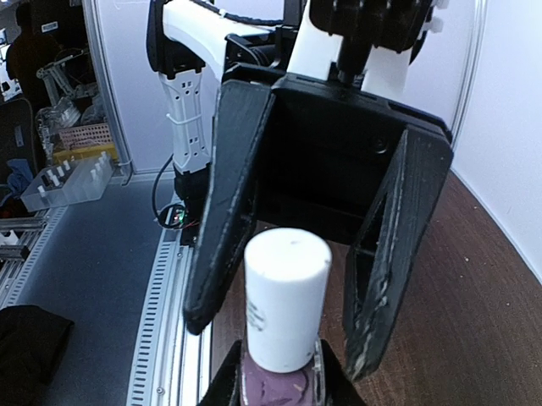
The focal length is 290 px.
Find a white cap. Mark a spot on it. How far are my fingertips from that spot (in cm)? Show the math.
Where the fingertips would meet: at (279, 354), depth ≈ 9.2 cm
White cap: at (286, 260), depth ≈ 4.8 cm
Ahead = object depth - fingertip depth = 4.8 - 9.2 = -4.4 cm
Right of the fingertips ≈ 0.0 cm
Down from the fingertips ≈ -4.4 cm
Total distance = √(ahead² + right² + down²) = √((-4.4)² + 0.0² + (-4.4)²) = 6.2 cm
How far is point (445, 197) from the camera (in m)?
0.693
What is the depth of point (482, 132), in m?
0.667
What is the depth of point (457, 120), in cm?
75.8
